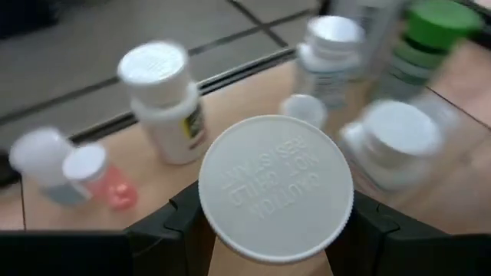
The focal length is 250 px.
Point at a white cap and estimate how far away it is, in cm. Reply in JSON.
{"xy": [231, 231], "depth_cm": 6.5}
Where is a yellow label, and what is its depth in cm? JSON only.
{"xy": [191, 126], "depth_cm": 19.5}
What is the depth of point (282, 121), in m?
0.081
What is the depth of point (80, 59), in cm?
176.4
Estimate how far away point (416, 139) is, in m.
0.136
